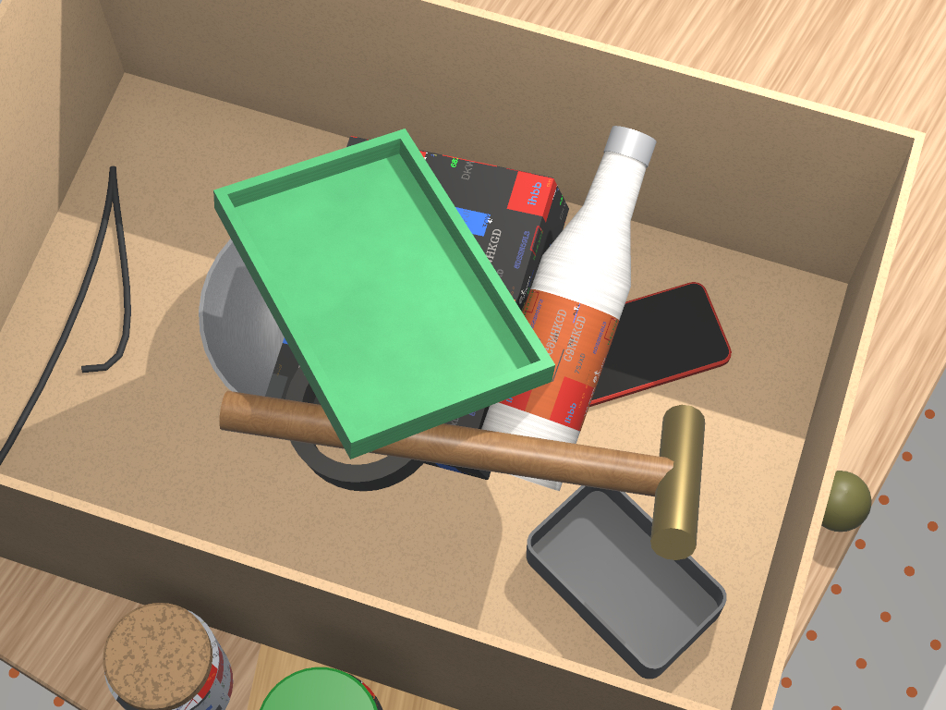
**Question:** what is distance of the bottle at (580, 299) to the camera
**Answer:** Roughly 1.073 m.

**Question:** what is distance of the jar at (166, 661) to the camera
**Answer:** Roughly 1.094 m.

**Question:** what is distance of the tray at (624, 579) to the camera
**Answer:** Roughly 1.205 m.

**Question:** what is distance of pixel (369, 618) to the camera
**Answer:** Roughly 1.012 m.

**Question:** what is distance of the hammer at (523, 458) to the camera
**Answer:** Roughly 1.054 m.

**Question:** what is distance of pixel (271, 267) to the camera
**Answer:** Roughly 1.100 m.

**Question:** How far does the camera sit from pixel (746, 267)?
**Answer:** Roughly 1.301 m.

